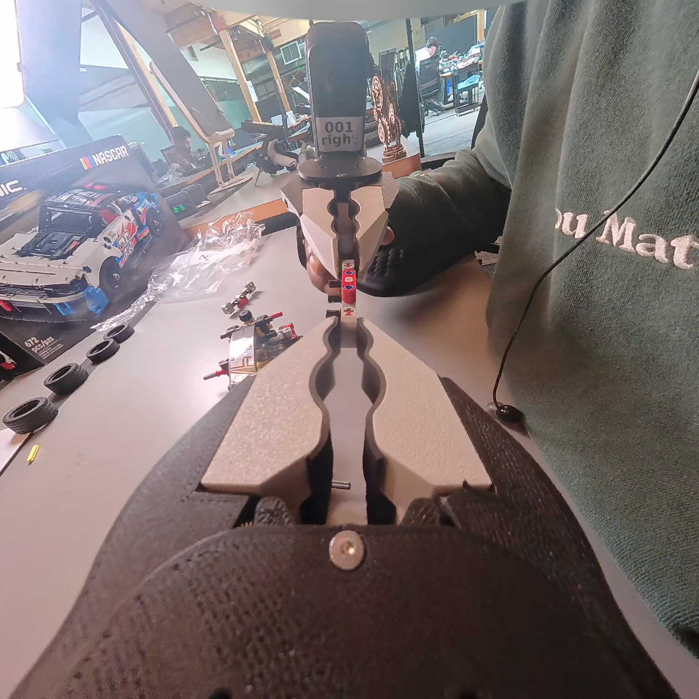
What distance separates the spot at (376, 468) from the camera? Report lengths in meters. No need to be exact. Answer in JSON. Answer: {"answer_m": 0.07}
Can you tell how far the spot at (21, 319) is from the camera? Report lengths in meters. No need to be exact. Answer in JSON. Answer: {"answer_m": 0.47}
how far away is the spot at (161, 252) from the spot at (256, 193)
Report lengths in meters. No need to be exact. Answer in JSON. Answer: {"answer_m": 0.32}
